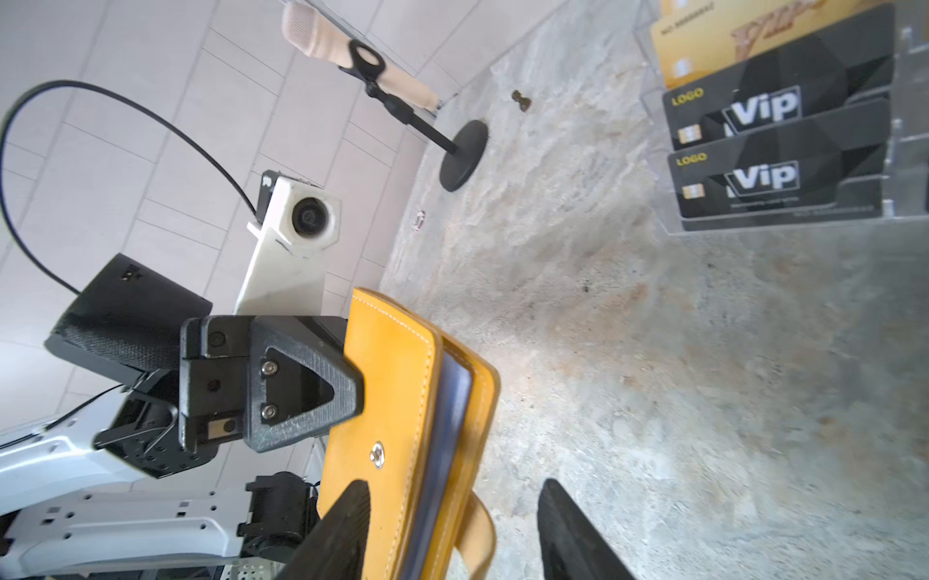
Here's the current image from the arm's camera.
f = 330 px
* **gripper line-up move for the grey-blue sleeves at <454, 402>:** 0.1 cm right; 1.2 cm up.
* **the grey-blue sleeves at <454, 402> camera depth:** 10.9 cm.
